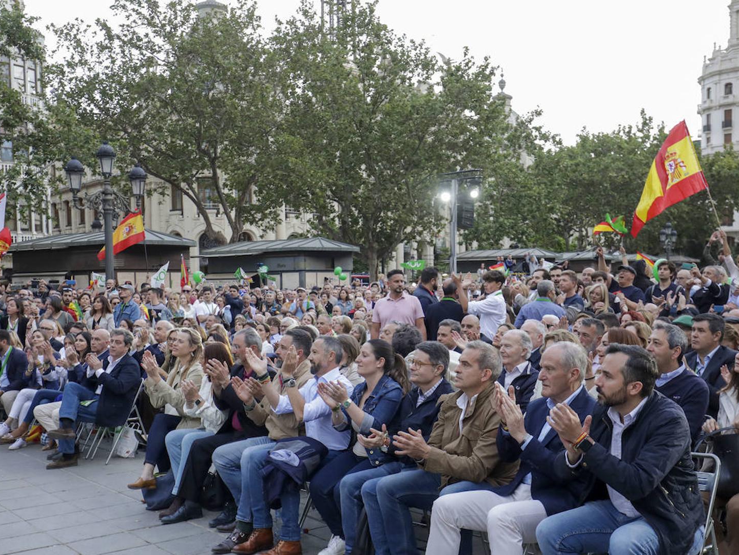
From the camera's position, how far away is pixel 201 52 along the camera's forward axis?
32.3 metres

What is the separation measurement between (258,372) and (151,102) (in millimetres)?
30130

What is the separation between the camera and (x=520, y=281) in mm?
15705

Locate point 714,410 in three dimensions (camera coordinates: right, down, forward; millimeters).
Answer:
(2629, 1012, 6085)

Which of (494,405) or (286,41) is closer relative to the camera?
(494,405)

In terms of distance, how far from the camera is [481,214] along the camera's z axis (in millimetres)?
43257

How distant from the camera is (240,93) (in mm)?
33231

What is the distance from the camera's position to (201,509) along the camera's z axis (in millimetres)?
7412

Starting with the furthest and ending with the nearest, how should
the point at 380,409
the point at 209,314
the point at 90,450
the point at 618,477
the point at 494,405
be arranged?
the point at 209,314 > the point at 90,450 > the point at 380,409 > the point at 494,405 > the point at 618,477

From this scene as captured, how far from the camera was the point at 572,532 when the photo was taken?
171 inches

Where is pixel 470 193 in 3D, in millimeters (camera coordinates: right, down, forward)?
(2731, -2271, 21810)

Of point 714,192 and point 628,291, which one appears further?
point 714,192

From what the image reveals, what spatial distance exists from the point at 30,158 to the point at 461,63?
1796 cm

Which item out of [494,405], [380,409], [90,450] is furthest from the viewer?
[90,450]

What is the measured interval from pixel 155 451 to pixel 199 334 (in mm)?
1326

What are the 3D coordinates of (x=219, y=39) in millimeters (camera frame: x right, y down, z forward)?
(-5977, -9465, 32475)

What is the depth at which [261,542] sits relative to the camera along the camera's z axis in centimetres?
636

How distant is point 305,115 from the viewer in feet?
116

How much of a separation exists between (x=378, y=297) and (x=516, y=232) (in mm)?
28255

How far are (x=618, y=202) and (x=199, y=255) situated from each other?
103 feet

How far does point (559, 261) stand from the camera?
3744 centimetres

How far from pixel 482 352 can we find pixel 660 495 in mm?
1516

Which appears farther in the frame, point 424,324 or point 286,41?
point 286,41
